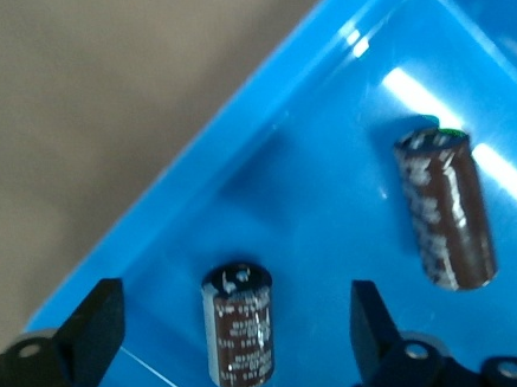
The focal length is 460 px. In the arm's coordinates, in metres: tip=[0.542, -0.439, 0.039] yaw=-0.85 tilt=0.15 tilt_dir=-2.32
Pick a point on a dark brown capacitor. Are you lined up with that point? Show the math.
Dark brown capacitor: at (439, 171)
Spot straight below the gripper: (240, 252)
Gap right in the image: about 0.075 m
Gap up in the image: about 0.046 m
Image right, in the arm's axes = (cos(yaw), sin(yaw)) = (cos(-0.85), sin(-0.85)) = (0.660, -0.751)
Image up, in the arm's axes = (-sin(yaw), cos(yaw)) = (0.751, 0.660)
Move = gap right * image right + gap up * image up = 0.075 * (0.660, -0.751) + 0.046 * (0.751, 0.660) = (0.084, -0.026) m
New position = tip + move = (0.542, -0.439) + (0.084, -0.026) = (0.626, -0.465) m
Length of the move = sqrt(0.084^2 + (-0.026)^2) = 0.088 m
Lined up (within 0.02 m)? 0.088 >= 0.02, so no
